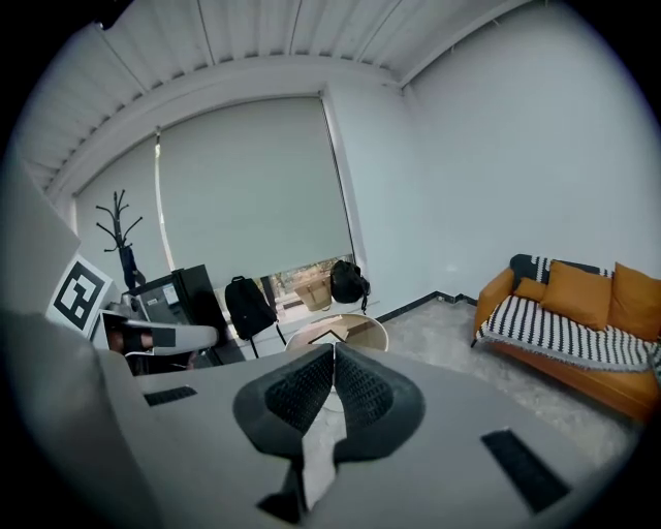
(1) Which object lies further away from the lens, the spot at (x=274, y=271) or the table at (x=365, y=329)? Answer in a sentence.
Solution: In terms of distance to the camera, between the spot at (x=274, y=271) and the table at (x=365, y=329) the larger belongs to the spot at (x=274, y=271).
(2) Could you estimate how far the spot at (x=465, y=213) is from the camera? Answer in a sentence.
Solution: The distance between the lens and the spot at (x=465, y=213) is 1.30 metres.
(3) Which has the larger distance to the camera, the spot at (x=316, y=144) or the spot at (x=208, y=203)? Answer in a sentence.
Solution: Depth comparison of the spot at (x=316, y=144) and the spot at (x=208, y=203): the farther is the spot at (x=316, y=144).
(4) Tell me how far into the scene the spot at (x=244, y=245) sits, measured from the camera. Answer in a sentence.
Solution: The z-distance from the camera to the spot at (x=244, y=245) is 1.35 metres.
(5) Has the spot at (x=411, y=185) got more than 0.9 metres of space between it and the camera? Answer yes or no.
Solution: Yes.
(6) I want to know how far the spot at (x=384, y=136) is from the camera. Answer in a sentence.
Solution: In this image, the depth of the spot at (x=384, y=136) is roughly 1.32 metres.
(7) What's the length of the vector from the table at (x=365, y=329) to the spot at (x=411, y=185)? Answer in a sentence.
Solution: distance from the table at (x=365, y=329) to the spot at (x=411, y=185) is roughly 1.56 metres
